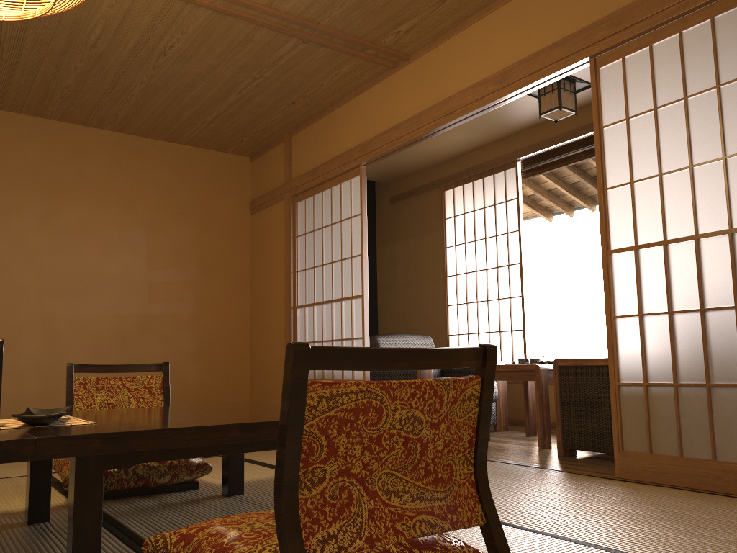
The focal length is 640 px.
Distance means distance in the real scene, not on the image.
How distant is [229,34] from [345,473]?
11.1ft

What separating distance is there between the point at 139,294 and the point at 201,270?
1.90 ft

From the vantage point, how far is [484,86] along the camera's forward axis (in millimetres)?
3551

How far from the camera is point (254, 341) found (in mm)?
5795

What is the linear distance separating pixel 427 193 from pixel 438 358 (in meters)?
5.48

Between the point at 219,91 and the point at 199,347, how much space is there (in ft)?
7.21

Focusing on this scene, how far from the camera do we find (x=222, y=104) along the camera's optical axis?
191 inches

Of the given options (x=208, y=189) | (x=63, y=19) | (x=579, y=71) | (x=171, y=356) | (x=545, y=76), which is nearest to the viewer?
(x=545, y=76)

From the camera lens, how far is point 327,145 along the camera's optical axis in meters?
4.94

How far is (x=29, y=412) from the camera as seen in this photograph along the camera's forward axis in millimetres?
1914

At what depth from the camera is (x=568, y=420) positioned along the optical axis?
134 inches

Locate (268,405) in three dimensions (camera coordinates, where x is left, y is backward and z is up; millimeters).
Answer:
(399, -2538, -463)

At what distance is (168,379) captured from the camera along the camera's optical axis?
324 centimetres

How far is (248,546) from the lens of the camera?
1259mm

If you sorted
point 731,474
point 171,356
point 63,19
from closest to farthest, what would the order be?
point 731,474, point 63,19, point 171,356

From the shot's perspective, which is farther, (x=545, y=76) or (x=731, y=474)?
(x=545, y=76)

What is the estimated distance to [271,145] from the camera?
5.72 meters

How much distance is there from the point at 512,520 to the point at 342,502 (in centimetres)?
116

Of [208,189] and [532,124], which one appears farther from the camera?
[208,189]

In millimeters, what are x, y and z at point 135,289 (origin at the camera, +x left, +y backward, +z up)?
(1940, -5317, -5)

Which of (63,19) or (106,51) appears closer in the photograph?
(63,19)

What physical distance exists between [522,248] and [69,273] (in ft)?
12.2

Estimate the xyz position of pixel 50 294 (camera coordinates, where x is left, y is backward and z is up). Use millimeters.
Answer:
(2460, -4941, -38)
